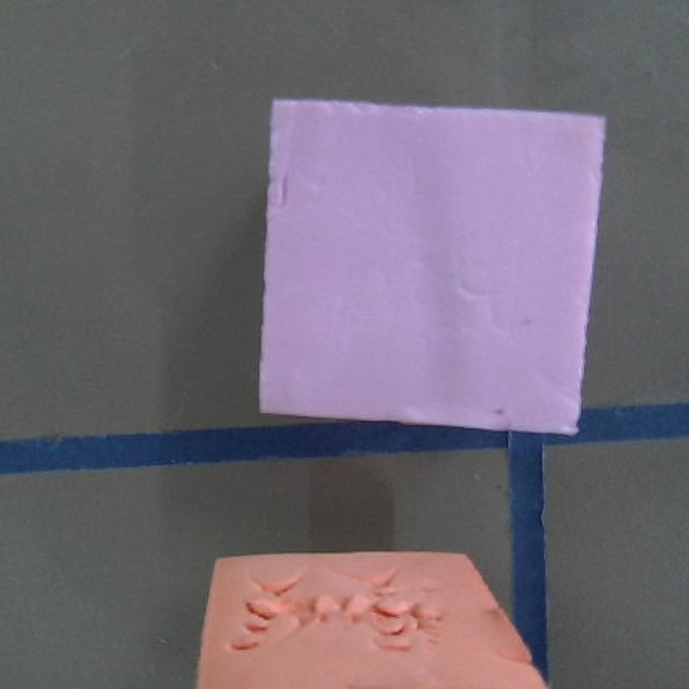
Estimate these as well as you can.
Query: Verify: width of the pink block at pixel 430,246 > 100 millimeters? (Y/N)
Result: N
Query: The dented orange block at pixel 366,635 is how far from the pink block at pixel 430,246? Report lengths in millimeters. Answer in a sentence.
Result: The real-world distance between the pink block at pixel 430,246 and the dented orange block at pixel 366,635 is approximately 74 millimeters.
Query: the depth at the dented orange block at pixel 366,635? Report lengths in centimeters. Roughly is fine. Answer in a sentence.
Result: Measured from the camera, the dented orange block at pixel 366,635 is 13 centimeters away.
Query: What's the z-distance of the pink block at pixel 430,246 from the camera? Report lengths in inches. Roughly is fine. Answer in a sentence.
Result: The z-distance from the camera to the pink block at pixel 430,246 is 5 inches.
